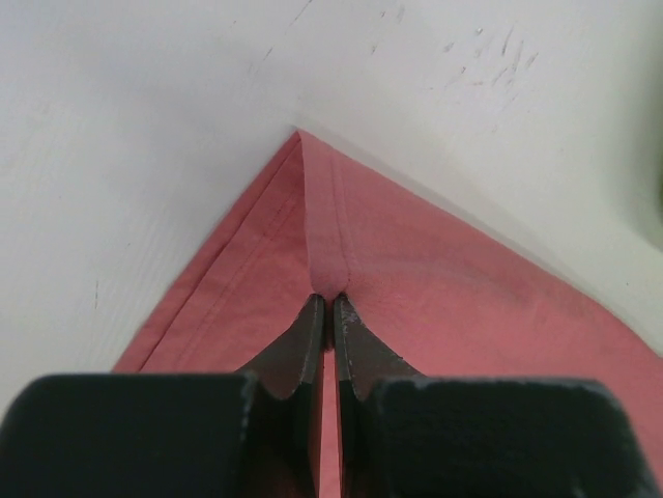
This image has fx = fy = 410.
The distance between the lens and pixel (111, 276) is 23.7 cm.
Out of pixel (541, 168) and pixel (20, 291), closest to the camera is pixel (20, 291).
Depth comparison of pixel (146, 184) and pixel (625, 211): the farther is pixel (625, 211).
Pixel (630, 321) sits 29.8 cm from the camera.
